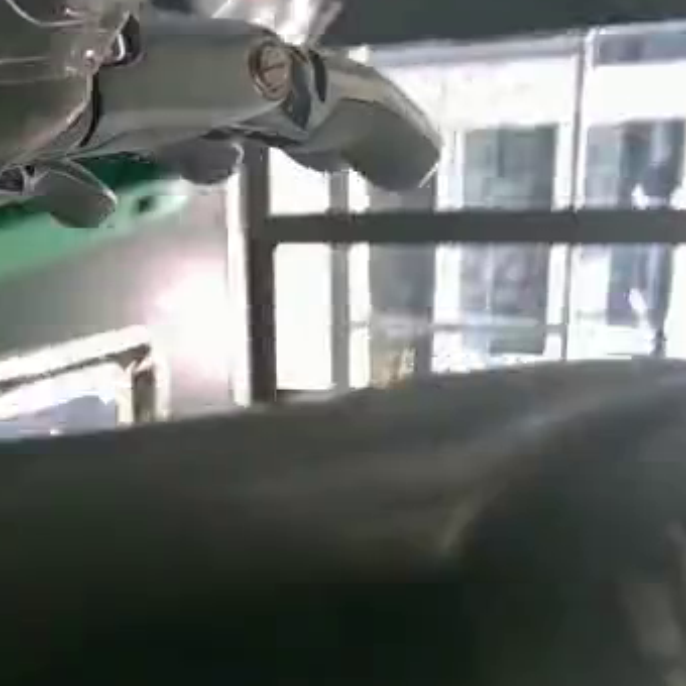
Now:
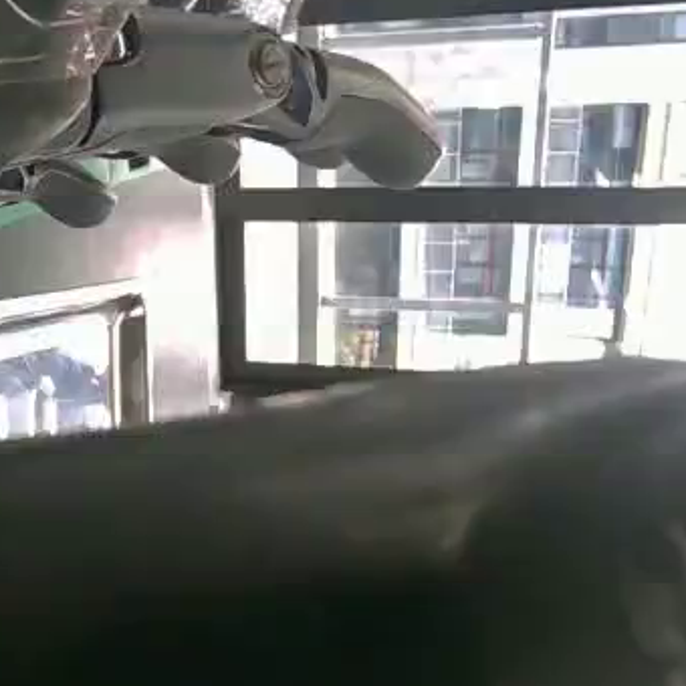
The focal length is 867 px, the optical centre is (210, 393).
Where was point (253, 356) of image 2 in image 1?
[283, 382]
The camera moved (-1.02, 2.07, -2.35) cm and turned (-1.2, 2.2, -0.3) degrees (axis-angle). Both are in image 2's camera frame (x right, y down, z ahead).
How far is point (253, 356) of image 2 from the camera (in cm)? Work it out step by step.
Same point in image 1: (283, 382)
Lens distortion: small
Corrected for the turn = (283, 382) rotated by (1.2, -2.2, 0.3) degrees = (250, 364)
Disparity in y = 364 − 356 = 8 px, too small to triangulate
Estimated depth ≈ 308.3 cm
